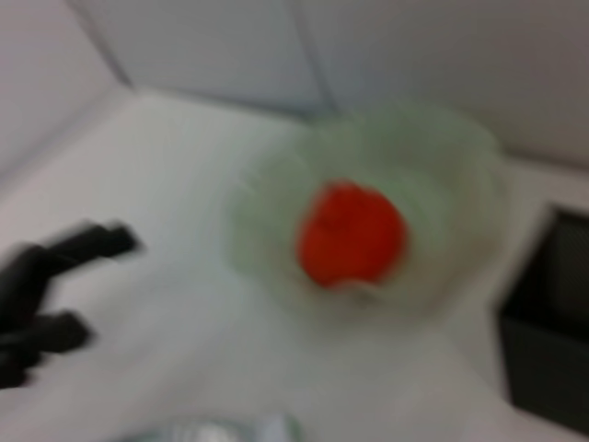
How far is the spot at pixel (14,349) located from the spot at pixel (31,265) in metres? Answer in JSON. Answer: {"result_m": 0.081}
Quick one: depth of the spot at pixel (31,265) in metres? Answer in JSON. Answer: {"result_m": 0.430}
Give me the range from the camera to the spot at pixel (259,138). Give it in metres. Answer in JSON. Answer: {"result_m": 0.664}
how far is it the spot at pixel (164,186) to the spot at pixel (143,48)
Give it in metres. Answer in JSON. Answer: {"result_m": 0.237}
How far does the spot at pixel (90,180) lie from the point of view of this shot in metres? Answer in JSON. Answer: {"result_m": 0.736}
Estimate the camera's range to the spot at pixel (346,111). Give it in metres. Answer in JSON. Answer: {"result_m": 0.599}
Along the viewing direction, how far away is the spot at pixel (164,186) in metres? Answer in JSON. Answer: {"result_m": 0.660}
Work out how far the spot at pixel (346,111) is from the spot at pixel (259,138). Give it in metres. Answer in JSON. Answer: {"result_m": 0.119}
